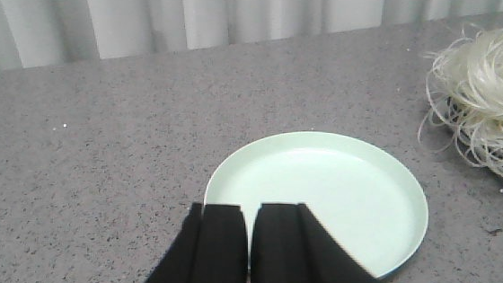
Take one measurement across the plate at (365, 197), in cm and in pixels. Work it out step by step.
Physical size ~ 18.2 cm
Opposite edges: (218, 167), (426, 224)
Size in pixels = sqrt((426 - 218)**2 + (224 - 167)**2) = 216 px
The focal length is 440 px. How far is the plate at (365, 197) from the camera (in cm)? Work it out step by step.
Distance = focal length * physical size / size in pixels = 440 * 18.2 / 216 = 37.1 cm
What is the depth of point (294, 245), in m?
0.098
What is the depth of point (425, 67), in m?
0.594
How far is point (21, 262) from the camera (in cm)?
35.4
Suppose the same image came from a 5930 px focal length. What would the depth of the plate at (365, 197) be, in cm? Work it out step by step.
Distance = focal length * physical size / size in pixels = 5930 * 18.2 / 216 = 499.7 cm
